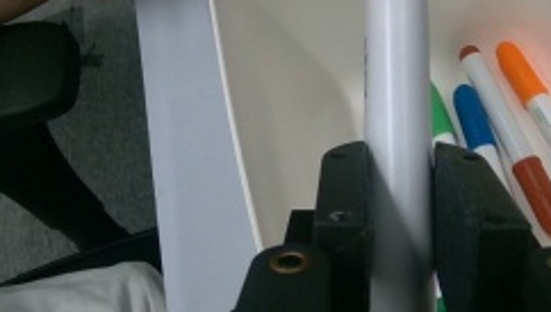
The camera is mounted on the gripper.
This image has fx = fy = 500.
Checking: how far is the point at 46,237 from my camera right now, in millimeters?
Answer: 1188 mm
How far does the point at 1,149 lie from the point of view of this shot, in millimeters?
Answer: 448 mm
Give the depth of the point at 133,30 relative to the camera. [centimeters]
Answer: 140.7 cm
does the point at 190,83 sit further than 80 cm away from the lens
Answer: no
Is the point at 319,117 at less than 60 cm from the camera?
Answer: yes
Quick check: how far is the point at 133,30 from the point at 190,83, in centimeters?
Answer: 111.2 cm
